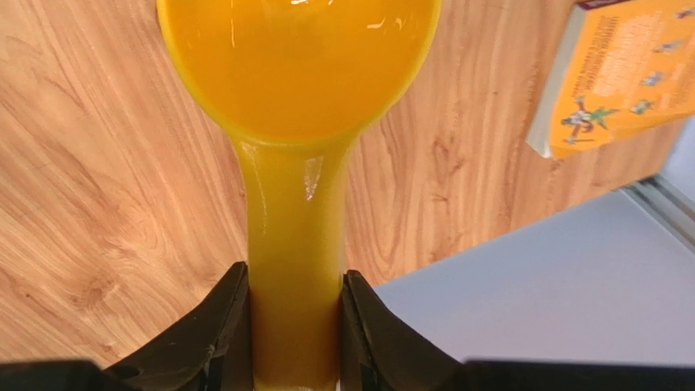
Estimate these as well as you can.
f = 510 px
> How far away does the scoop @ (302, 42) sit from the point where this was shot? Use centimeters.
10.3
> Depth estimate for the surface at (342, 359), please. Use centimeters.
11.0
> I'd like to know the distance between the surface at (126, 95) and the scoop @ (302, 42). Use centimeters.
22.7
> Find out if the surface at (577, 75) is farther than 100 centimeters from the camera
No
